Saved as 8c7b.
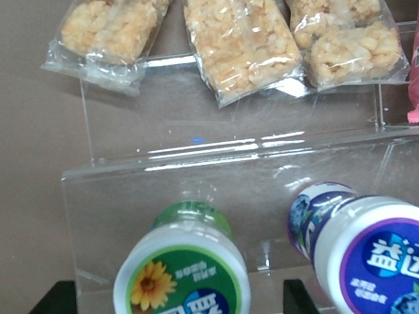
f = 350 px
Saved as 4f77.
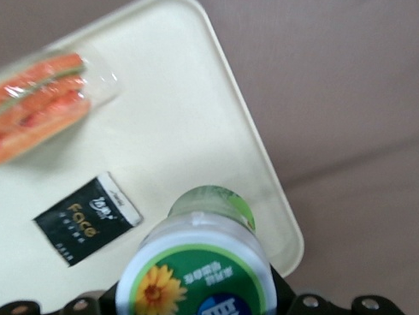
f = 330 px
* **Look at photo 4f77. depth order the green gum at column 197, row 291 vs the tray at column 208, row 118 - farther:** the tray
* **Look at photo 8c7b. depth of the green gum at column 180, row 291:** 139 mm
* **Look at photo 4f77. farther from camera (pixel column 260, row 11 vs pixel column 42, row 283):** pixel column 42, row 283
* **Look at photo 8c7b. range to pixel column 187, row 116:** 305 mm
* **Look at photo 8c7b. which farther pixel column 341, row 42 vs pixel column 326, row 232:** pixel column 341, row 42
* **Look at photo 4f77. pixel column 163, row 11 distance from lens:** 274 mm
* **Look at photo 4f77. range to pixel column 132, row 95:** 291 mm
